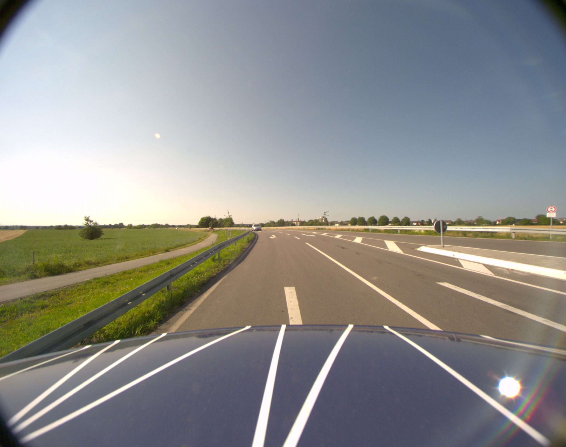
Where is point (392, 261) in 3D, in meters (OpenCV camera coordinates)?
(4.21, 1.40, 7.73)

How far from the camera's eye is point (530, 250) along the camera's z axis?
9026 millimetres

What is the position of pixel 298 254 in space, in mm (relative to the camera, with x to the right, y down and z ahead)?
(749, 1476, 10223)

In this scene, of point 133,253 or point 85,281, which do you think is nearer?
point 85,281

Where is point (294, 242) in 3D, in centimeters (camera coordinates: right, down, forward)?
(80, 133, 1567)

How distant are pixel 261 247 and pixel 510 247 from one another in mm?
13363

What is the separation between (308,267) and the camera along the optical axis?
7.28 meters

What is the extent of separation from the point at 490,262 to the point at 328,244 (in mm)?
8077

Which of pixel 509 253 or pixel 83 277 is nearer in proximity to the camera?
pixel 509 253

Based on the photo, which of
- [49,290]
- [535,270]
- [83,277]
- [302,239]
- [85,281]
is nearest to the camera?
[535,270]

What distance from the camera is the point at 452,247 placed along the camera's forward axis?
10740 millimetres

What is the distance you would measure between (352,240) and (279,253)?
24.4ft

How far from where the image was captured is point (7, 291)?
7707 millimetres

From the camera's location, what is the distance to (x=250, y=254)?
35.4 feet

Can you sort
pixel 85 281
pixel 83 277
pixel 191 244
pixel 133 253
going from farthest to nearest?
pixel 191 244, pixel 133 253, pixel 83 277, pixel 85 281

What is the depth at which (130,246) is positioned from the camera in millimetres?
24902

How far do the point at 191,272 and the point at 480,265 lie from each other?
914 centimetres

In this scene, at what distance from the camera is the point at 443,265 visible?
683 centimetres

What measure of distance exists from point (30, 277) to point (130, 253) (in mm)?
10842

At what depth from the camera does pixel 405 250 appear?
10056 mm

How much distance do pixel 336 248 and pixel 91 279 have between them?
12.6m

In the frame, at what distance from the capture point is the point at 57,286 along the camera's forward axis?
8225 millimetres

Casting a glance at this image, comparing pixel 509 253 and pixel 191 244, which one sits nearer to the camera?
pixel 509 253
